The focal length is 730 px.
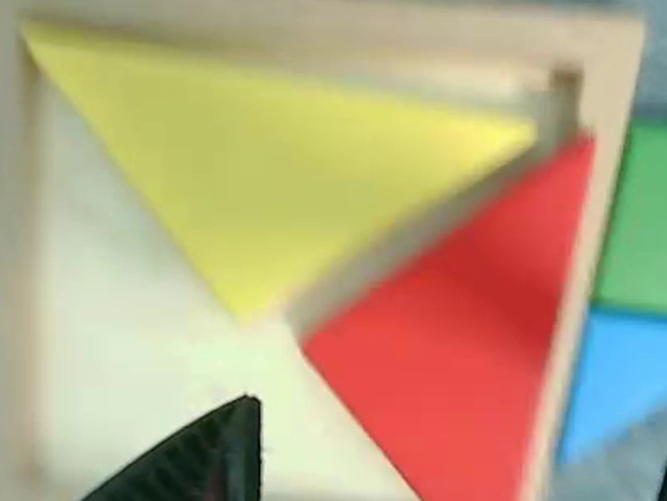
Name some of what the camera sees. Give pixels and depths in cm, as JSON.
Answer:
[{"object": "yellow triangle", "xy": [259, 168], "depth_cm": 13.9}, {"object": "red triangle", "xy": [472, 363], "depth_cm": 14.5}, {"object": "light-blue triangle", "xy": [643, 370], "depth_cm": 14.5}]

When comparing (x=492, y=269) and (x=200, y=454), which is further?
(x=492, y=269)

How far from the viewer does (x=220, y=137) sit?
138 millimetres

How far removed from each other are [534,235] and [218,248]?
0.060m

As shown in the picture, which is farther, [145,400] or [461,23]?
[145,400]

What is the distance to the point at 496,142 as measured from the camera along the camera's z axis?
13.7 cm

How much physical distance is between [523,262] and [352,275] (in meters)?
0.033

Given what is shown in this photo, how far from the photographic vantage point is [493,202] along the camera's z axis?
14.0 centimetres

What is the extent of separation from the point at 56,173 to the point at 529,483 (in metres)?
0.116

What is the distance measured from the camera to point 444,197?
5.63 inches

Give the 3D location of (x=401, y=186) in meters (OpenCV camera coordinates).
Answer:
(0.013, -0.012, 0.139)

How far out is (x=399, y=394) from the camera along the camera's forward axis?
0.484ft

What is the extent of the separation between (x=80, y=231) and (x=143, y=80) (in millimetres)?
35

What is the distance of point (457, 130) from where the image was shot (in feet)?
0.447

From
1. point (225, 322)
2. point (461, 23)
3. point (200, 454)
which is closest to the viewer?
point (200, 454)

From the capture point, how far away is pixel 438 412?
14.8cm

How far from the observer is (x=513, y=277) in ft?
0.462

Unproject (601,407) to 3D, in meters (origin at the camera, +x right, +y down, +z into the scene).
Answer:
(0.053, 0.031, 0.148)
